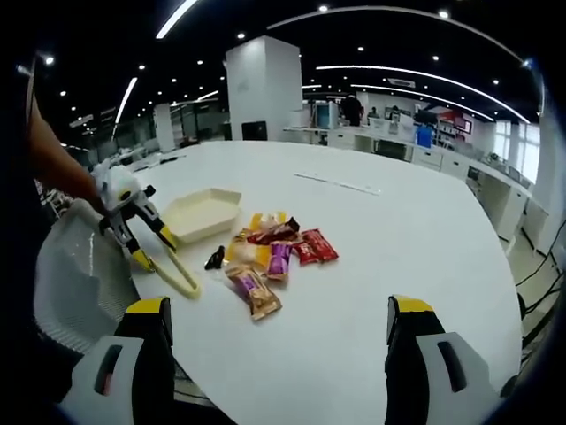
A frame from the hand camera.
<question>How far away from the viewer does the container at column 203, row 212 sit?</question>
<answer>43.5 centimeters</answer>
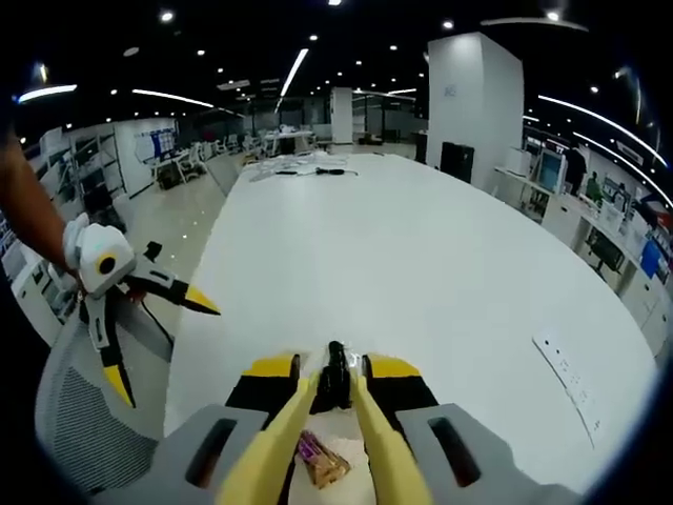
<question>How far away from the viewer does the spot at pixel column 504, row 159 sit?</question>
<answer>191.8 centimeters</answer>
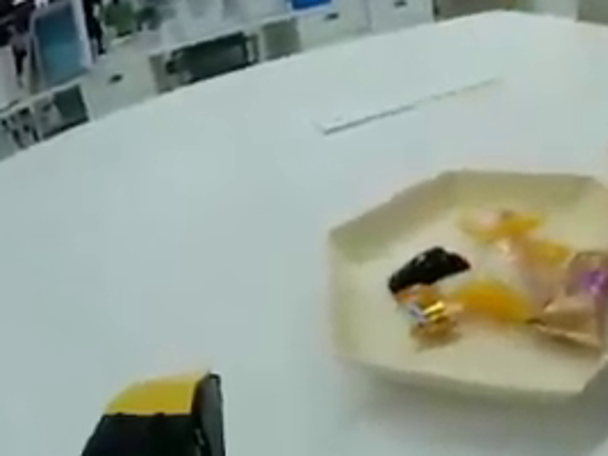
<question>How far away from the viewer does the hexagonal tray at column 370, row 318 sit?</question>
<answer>28.3 centimeters</answer>
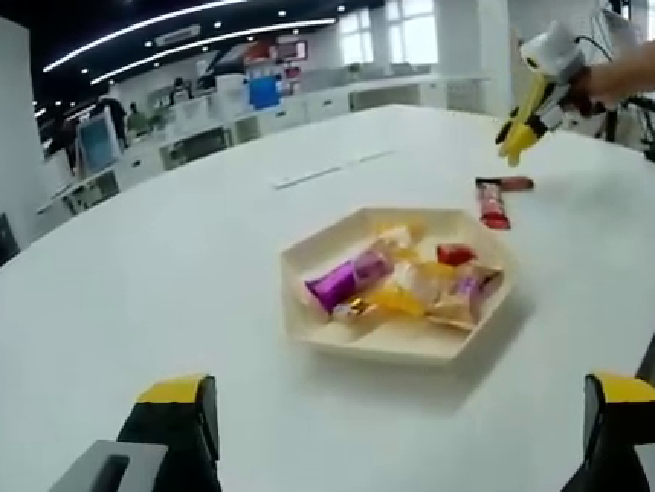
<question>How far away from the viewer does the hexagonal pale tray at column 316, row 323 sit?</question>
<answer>26.1 centimeters</answer>
